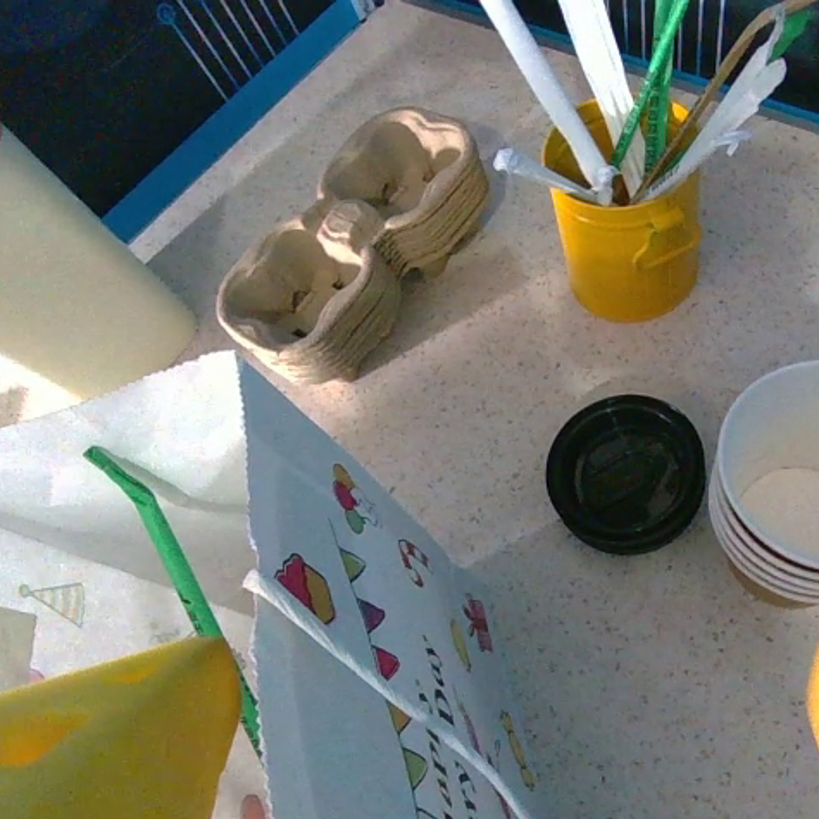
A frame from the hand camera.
* **the white paper bag at (345, 690) vertical alignment error from the gripper's centerline, hand camera:** Down 6cm.
* **end effector lateral offset to the white paper bag at (345, 690):** Left 4cm.
* **the white paper bag at (345, 690) forward offset from fingertips along the approach axis:** 5cm.
